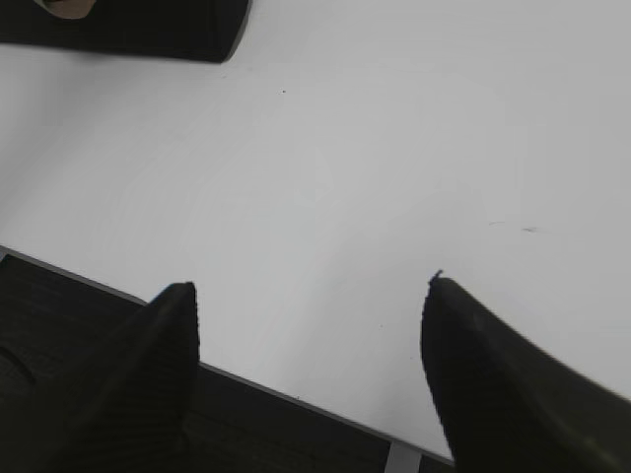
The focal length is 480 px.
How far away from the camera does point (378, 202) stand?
327 mm

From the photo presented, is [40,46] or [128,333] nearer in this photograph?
[128,333]

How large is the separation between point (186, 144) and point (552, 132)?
268 mm

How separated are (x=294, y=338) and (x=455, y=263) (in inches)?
4.42

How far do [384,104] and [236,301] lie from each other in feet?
0.607

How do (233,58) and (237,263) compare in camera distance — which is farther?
(233,58)

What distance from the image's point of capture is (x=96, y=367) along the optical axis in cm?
8.1

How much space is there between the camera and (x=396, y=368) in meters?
0.275

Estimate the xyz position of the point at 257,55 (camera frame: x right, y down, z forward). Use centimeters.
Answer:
(-4.8, -13.1, 39.0)

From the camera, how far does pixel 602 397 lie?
7.1 centimetres

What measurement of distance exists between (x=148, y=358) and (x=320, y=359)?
7.87 inches

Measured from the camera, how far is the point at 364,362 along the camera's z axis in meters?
0.276

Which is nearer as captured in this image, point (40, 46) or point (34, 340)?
point (40, 46)

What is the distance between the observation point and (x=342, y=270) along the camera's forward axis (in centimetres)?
30.2

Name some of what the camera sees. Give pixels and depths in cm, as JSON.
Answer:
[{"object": "bag", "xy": [147, 31], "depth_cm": 38.5}]

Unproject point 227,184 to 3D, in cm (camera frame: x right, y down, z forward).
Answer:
(-6.2, -2.3, 33.2)

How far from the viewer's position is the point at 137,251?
1.011 ft

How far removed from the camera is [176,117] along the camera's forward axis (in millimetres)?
359
